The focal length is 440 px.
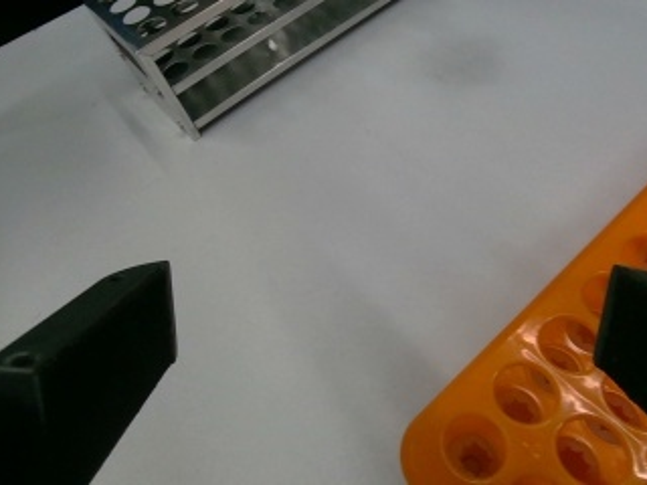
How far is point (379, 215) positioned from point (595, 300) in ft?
0.396

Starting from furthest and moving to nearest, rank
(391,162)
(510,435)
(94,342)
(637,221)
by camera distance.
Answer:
(391,162) > (637,221) > (510,435) > (94,342)

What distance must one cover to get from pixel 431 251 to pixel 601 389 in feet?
0.346

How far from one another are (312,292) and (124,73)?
0.298 meters

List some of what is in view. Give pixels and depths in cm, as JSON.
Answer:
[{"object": "orange rack", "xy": [544, 366], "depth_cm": 13.5}]

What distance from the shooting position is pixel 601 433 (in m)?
0.123

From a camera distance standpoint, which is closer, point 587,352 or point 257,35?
point 587,352

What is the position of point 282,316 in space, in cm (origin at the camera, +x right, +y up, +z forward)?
(-2.1, -3.7, 22.3)

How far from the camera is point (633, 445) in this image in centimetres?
11.9

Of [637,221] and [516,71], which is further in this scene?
[516,71]

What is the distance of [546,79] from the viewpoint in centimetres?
27.0

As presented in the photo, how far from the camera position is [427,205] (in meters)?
0.239

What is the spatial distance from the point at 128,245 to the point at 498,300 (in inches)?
8.57

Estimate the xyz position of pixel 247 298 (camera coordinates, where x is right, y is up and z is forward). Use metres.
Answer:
(-0.040, -0.029, 0.234)

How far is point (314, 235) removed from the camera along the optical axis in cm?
24.7

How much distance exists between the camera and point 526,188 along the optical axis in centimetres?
22.9

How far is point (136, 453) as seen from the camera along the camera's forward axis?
0.665 feet

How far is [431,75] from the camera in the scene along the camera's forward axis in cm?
29.7
